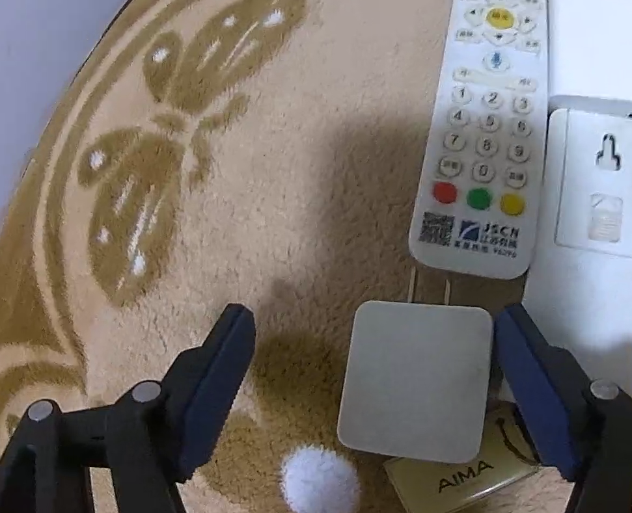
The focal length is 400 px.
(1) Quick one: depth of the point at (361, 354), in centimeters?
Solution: Approximately 12.8 centimeters.
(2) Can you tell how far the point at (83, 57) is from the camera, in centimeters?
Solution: It's 83.6 centimeters away.
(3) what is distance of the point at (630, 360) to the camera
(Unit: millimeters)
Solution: I'd say 98 millimeters.
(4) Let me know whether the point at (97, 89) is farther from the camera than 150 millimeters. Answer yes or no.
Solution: yes
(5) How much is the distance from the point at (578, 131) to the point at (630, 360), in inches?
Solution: They're about 3.3 inches apart.
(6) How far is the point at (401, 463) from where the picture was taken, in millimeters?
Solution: 132 millimeters from the camera.
